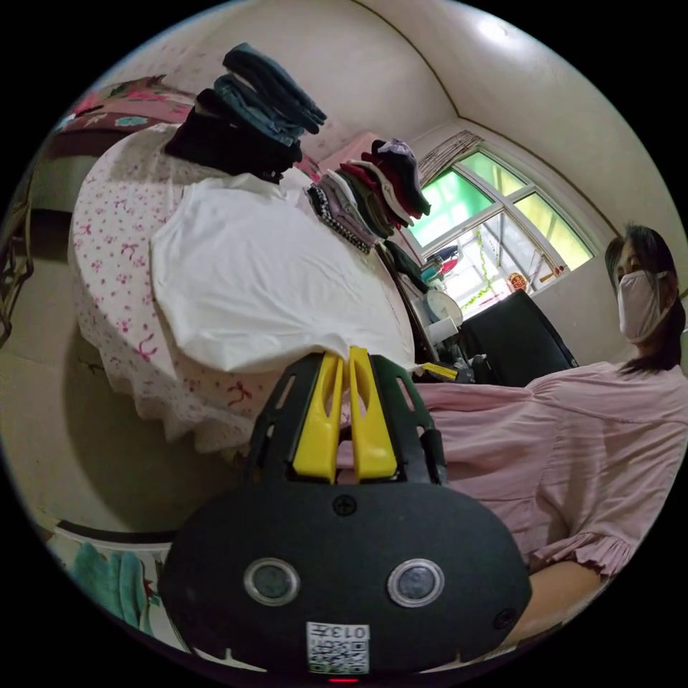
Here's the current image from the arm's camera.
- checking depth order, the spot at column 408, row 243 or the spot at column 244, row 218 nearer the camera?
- the spot at column 244, row 218
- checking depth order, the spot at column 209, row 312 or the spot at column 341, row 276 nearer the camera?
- the spot at column 209, row 312
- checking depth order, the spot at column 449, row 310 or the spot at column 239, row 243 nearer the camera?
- the spot at column 239, row 243
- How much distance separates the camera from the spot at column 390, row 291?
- about 1.133 m
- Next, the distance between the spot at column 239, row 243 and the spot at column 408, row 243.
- about 2.250 m
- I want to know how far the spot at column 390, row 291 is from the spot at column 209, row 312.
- about 1.027 m
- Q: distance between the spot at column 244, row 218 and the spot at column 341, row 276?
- about 0.383 m
